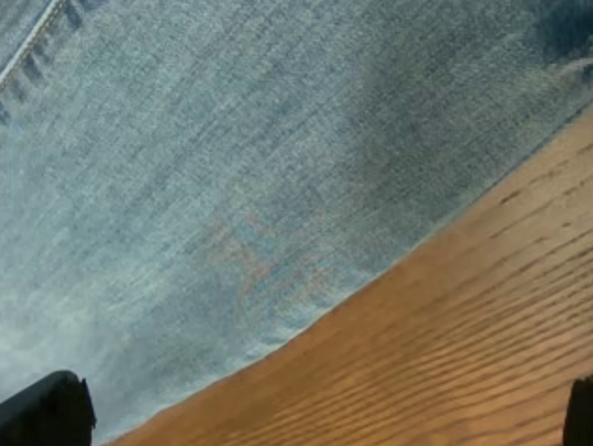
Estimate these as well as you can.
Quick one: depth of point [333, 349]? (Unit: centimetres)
Roughly 23.7 centimetres from the viewpoint.

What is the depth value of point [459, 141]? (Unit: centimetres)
16.3 centimetres or so.

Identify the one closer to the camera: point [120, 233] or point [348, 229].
I'd say point [348, 229].

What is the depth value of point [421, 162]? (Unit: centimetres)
17.1 centimetres.

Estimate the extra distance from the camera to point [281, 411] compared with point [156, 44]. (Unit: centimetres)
Approximately 8.9 centimetres.

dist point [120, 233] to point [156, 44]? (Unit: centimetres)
That's roughly 8.4 centimetres.

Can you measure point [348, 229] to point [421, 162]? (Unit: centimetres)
Around 3.4 centimetres, point to point.

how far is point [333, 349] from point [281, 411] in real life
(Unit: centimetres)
About 5.3 centimetres.

